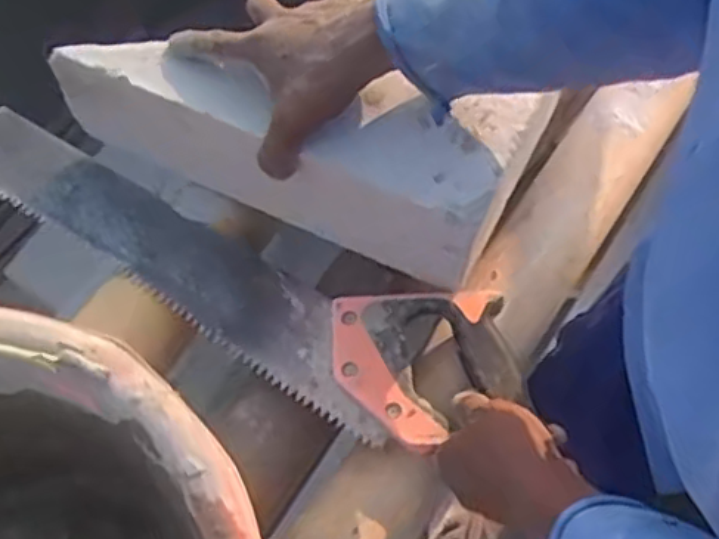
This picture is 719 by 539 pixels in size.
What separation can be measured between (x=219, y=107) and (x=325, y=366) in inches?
7.55

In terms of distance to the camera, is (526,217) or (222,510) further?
(526,217)

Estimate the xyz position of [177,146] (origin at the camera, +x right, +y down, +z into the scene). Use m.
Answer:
(-0.141, -0.095, 0.649)

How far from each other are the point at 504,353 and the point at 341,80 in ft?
0.709

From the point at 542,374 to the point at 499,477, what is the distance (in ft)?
0.649

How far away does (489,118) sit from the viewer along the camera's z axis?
1.848 ft

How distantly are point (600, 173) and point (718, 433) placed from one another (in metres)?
0.379

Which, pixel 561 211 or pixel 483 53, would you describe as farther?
pixel 561 211

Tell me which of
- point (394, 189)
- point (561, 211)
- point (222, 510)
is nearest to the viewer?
point (222, 510)

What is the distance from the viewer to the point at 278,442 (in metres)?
0.578

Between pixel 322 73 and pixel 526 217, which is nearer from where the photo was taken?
pixel 322 73

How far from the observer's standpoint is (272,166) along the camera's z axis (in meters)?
0.551

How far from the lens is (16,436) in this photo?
1.726ft

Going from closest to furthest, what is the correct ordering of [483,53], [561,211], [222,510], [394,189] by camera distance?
[222,510]
[483,53]
[394,189]
[561,211]

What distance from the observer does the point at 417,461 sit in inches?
22.64

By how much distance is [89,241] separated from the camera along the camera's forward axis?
2.106 feet

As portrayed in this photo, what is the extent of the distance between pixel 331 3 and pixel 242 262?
0.660 feet

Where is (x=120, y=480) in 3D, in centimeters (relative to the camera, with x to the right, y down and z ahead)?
(-15.7, 13.9, 54.6)

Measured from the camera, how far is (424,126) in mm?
553

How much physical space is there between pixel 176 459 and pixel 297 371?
0.207 m

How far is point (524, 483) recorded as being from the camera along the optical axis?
48.7 centimetres

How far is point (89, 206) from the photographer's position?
2.167ft

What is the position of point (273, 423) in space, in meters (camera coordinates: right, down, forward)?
(-0.060, 0.107, 0.583)
